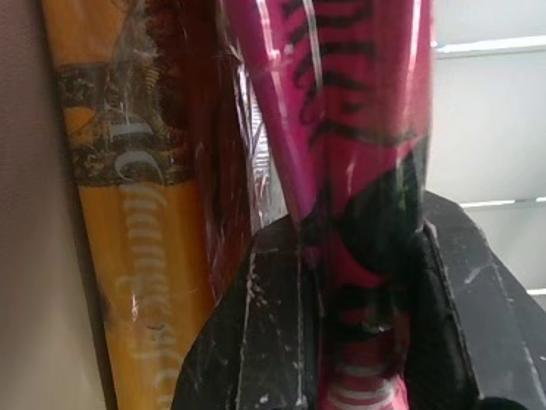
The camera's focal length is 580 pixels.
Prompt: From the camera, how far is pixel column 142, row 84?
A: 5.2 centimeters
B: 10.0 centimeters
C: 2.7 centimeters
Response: B

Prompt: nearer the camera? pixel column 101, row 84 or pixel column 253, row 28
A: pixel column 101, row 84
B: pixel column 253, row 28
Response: B

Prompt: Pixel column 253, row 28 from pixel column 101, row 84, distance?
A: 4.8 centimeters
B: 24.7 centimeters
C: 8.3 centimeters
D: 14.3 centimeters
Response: A

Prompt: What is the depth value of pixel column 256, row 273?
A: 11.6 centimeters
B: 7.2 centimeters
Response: B

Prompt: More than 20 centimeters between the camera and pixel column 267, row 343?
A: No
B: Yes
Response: A

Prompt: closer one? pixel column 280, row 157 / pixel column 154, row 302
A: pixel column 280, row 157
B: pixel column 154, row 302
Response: A

